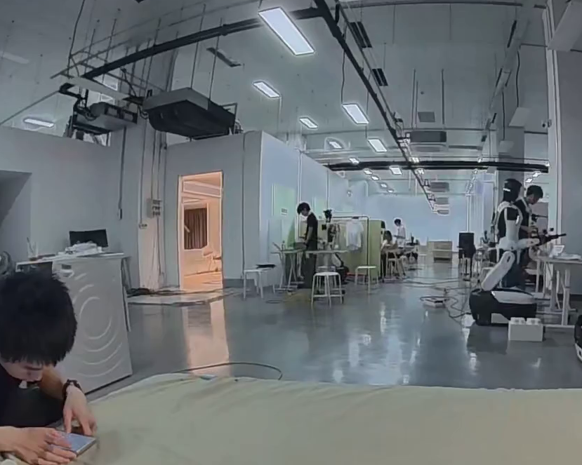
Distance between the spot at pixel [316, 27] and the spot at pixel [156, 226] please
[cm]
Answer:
I get 449.5 cm.
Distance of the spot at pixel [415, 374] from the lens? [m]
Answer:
Somewhere near 2.423 m.
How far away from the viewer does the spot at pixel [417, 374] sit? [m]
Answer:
Its depth is about 2.419 m.
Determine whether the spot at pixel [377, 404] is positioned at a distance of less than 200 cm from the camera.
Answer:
yes
